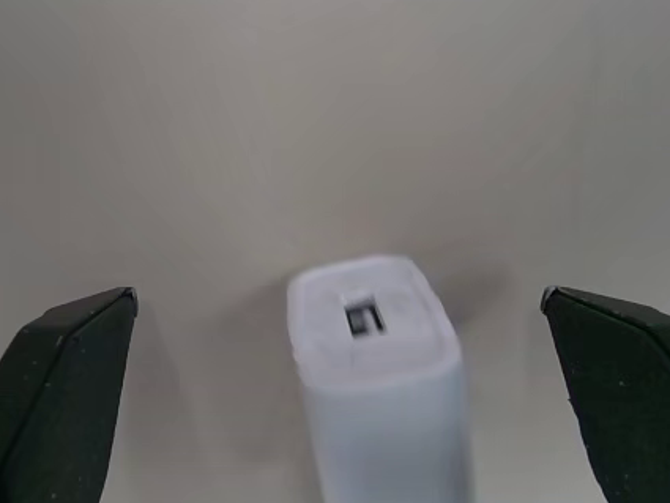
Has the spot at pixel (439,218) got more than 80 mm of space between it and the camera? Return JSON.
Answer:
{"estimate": true}
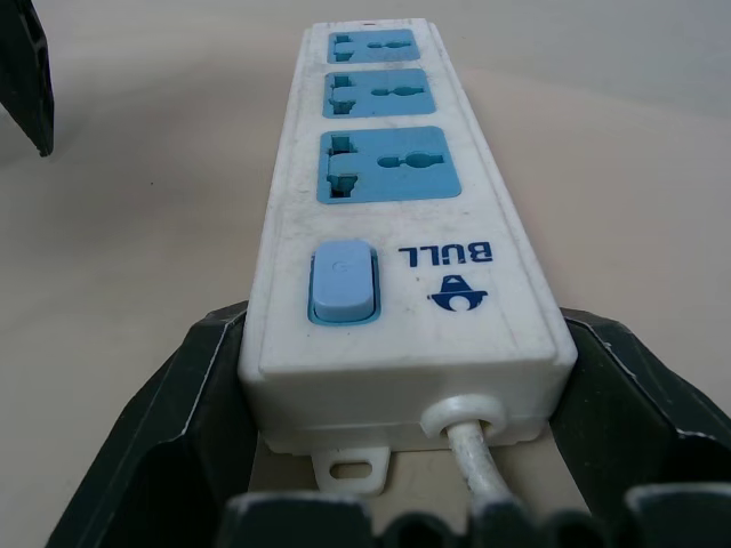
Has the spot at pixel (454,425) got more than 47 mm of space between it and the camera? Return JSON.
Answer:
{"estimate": true}
